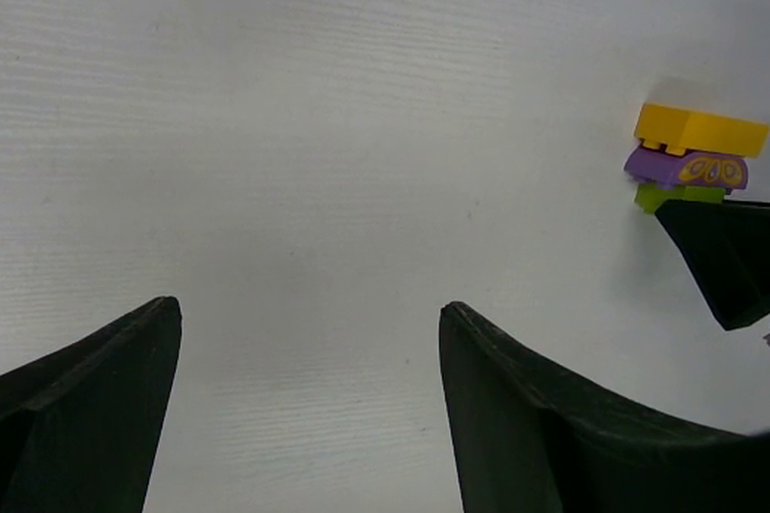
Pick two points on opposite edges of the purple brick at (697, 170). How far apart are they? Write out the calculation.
True span ≈ 6.7 cm
Edges: (626, 165), (746, 174)
Span in pixels = sqrt((746 - 626)^2 + (174 - 165)^2) = 120 px
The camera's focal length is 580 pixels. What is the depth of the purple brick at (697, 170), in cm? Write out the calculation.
Depth = focal length * true span / span in pixels = 580 * 6.7 / 120 = 32.4 cm
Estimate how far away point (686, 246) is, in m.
0.310
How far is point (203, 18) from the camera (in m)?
0.239
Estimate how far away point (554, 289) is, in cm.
35.3
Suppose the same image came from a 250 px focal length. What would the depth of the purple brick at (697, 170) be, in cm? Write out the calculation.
Depth = focal length * true span / span in pixels = 250 * 6.7 / 120 = 14.0 cm
